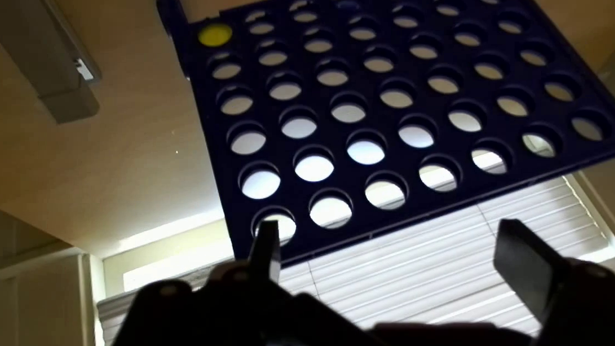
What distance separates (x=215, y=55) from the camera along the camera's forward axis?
298 mm

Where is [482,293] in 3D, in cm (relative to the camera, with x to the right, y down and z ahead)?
(28.9, 19.9, 65.7)

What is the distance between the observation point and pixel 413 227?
71.9 cm

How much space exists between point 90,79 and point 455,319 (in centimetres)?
60.6

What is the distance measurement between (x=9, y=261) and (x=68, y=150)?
0.417 m

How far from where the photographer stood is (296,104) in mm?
270

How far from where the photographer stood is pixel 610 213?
0.663 metres

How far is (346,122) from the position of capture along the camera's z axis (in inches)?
10.29

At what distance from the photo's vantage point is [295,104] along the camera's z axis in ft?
0.888

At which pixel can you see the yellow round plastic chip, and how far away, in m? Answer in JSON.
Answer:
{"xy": [215, 35], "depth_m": 0.308}

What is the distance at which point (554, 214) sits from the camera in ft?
2.319

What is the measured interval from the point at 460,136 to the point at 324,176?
89mm

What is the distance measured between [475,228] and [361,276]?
21.9 centimetres

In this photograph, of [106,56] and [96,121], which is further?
[96,121]

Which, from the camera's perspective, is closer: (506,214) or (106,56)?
(106,56)

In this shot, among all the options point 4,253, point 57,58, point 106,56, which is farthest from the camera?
point 4,253

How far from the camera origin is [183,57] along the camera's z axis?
300mm

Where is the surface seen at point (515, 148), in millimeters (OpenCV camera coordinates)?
(128, -15, 246)
